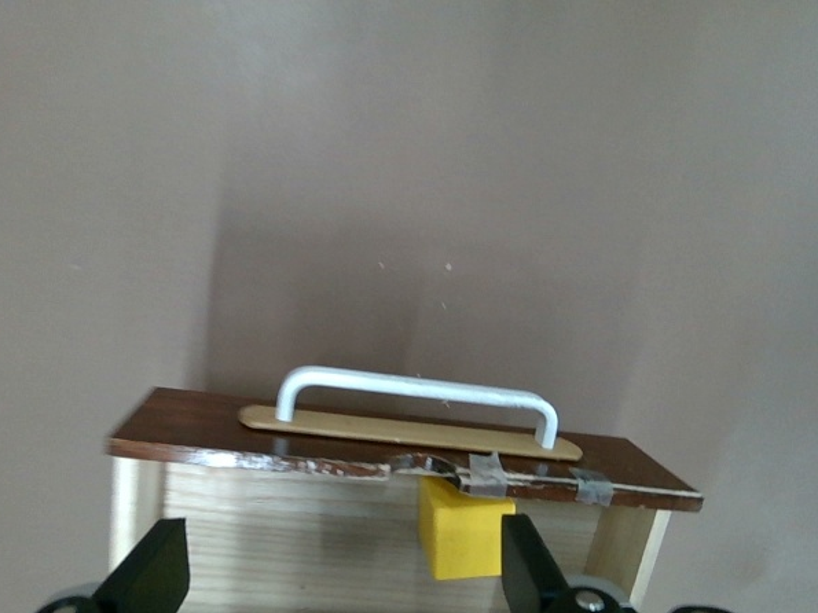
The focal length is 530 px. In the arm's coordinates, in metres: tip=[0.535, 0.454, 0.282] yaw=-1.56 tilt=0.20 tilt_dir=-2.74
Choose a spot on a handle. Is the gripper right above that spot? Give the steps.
Handle: pixel (305, 377)
Going straight down, the gripper lands at: (337, 303)
Offset right in the picture ≈ -0.019 m
Offset up in the picture ≈ -0.005 m
Picture right, in the arm's axes = (cos(yaw), sin(yaw)) = (cos(-1.56), sin(-1.56)) = (0.011, -1.000)
Picture up, in the arm's axes = (-sin(yaw), cos(yaw)) = (1.000, 0.011)
Move = offset right · picture right + offset up · picture up = -0.019 · (0.011, -1.000) + (-0.005) · (1.000, 0.011) = (-0.005, 0.019) m
Goal = tip + move = (0.535, 0.454) + (-0.005, 0.019) = (0.530, 0.473) m
Distance to move = √((-0.005)² + 0.019²) = 0.01965 m
Lined up (within 0.02 m)? 0.01965 < 0.02, so yes
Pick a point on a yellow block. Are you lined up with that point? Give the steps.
Yellow block: pixel (458, 525)
Going straight down, the gripper lands at: (337, 303)
Offset right in the picture ≈ 0.063 m
Offset up in the picture ≈ -0.091 m
Picture right, in the arm's axes = (cos(yaw), sin(yaw)) = (cos(-1.56), sin(-1.56)) = (0.011, -1.000)
Picture up, in the arm's axes = (-sin(yaw), cos(yaw)) = (1.000, 0.011)
Move = offset right · picture right + offset up · picture up = 0.063 · (0.011, -1.000) + (-0.091) · (1.000, 0.011) = (-0.090, -0.064) m
Goal = tip + move = (0.535, 0.454) + (-0.090, -0.064) = (0.445, 0.390) m
Distance to move = √((-0.090)² + (-0.064)²) = 0.110 m
Lined up (within 0.02 m)? 0.110 ≥ 0.02, so no
